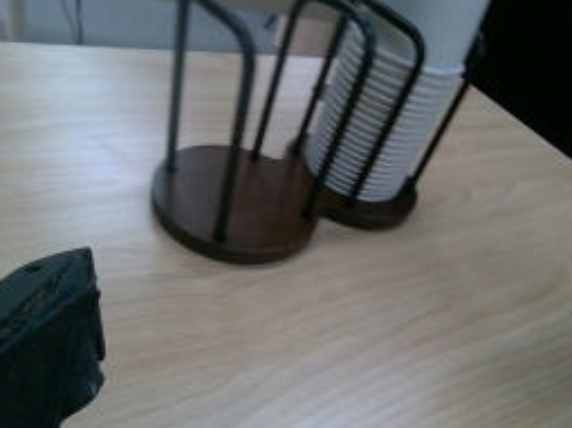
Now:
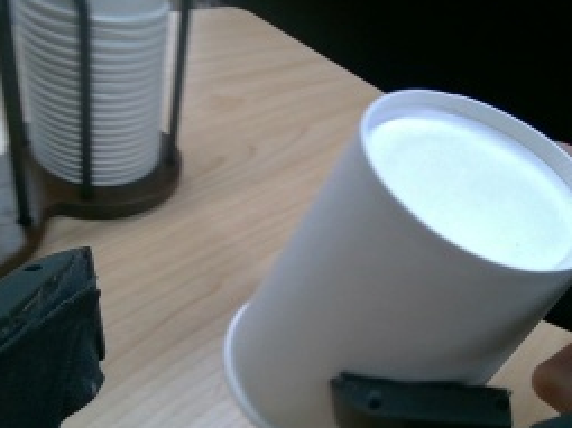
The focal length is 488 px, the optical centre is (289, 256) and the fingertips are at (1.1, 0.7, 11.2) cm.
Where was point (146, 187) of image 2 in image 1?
[389, 208]
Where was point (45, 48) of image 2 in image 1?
[375, 88]
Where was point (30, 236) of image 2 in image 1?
[307, 228]
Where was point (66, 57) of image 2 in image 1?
[388, 96]
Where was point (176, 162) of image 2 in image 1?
[413, 192]
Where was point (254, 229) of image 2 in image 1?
[475, 264]
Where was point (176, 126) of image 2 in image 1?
[425, 162]
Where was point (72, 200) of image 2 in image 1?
[339, 207]
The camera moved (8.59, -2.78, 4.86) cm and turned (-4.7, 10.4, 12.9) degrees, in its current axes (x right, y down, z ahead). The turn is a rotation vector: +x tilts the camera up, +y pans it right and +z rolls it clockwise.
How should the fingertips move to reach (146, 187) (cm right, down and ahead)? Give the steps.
In image 1: (389, 208)
Lens distortion: small
Without the rotation = (389, 208) rotated by (4.7, -10.4, -12.9) degrees = (283, 157)
Shift in x = 283 - 146 = 137 px
Pixels from centre = 283 - 289 = -6 px
Depth = (focal length * move right - pixels from centre * move ahead) / shift = (488 * 8.59 - (-6) * 4.86) / 137 = (4191.92 - (-29.16)) / 137 = 4221.08 / 137 = 30.8 cm
Right of the camera = (x - centre x) * depth / focal length = (146 - 289) * 30.8 / 488 = -9.0 cm
Down from the camera = (y - centre y) * depth / focal length = (187 - 256) * 30.8 / 488 = -4.4 cm
From the fingertips = (right, down, depth) - fingertips = (-9.0, -4.4, 30.8) - (1.1, 0.7, 11.2) = (-10.1, -5.1, 19.6) cm
Between the fingers? no
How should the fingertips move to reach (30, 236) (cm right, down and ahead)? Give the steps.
In image 1: (307, 228)
Lens distortion: small
Without the rotation = (307, 228) rotated by (4.7, -10.4, -12.9) degrees = (207, 194)
Shift in x = 207 - 30 = 177 px
Pixels from centre = 207 - 289 = -82 px
Depth = (focal length * move right - pixels from centre * move ahead) / shift = (488 * 8.59 - (-82) * 4.86) / 177 = (4191.92 - (-398.52)) / 177 = 4590.44 / 177 = 25.9 cm
Right of the camera ≈ -13.9 cm
Down from the camera ≈ -1.1 cm
From the fingertips = (right, down, depth) - fingertips = (-13.9, -1.1, 25.9) - (1.1, 0.7, 11.2) = (-15.0, -1.8, 14.7) cm
Between the fingers? no
